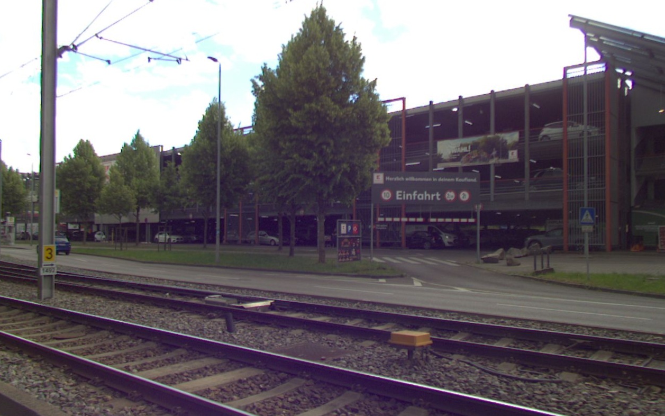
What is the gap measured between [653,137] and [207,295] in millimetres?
42263

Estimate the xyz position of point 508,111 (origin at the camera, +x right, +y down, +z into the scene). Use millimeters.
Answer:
(13512, -7233, 42098)

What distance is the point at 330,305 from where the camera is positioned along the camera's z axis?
34.8 feet

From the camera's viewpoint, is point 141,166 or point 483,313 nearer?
point 483,313

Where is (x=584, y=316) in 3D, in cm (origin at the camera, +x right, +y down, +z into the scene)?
(482, 202, 1042)

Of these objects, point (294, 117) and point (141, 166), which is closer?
point (294, 117)

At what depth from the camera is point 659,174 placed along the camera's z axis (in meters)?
37.6

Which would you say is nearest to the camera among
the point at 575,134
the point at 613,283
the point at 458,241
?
the point at 613,283

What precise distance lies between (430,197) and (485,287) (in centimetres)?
875

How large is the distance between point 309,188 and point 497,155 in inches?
685

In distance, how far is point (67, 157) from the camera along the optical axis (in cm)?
5525

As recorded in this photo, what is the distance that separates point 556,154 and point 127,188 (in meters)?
34.2

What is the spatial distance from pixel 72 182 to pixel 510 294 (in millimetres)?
51553

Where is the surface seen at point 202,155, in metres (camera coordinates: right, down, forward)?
(-8.66, -3.37, 34.58)

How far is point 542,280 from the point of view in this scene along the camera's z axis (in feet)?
66.7

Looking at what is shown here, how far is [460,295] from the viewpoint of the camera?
589 inches

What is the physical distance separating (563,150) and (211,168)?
894 inches

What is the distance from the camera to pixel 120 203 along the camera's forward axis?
1721 inches

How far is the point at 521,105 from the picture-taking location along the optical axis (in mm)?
39984

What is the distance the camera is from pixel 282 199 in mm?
31132

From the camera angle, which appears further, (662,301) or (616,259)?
(616,259)

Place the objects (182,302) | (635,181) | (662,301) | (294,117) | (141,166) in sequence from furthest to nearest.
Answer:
1. (141,166)
2. (635,181)
3. (294,117)
4. (662,301)
5. (182,302)

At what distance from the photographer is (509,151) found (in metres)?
37.2
